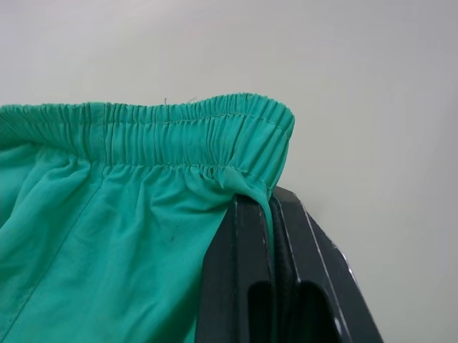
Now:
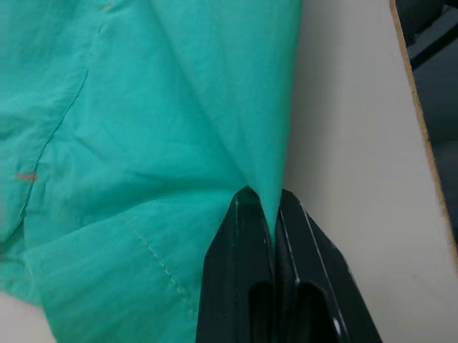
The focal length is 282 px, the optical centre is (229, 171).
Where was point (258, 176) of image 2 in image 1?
moved
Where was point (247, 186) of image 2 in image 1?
moved
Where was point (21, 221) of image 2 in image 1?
out of view
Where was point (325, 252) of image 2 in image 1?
on the gripper
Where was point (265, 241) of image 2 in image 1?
on the gripper
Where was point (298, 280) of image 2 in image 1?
on the gripper
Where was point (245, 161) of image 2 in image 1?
moved
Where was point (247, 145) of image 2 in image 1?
moved
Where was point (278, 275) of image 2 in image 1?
on the gripper
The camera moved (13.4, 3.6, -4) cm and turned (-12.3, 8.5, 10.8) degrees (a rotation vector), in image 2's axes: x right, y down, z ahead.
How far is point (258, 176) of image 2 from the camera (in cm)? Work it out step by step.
Match in image 1: it moved, so can't triangulate
Depth: about 7.5 cm
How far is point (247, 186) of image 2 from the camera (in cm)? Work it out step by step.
Match in image 1: it moved, so can't triangulate
Depth: about 7.6 cm
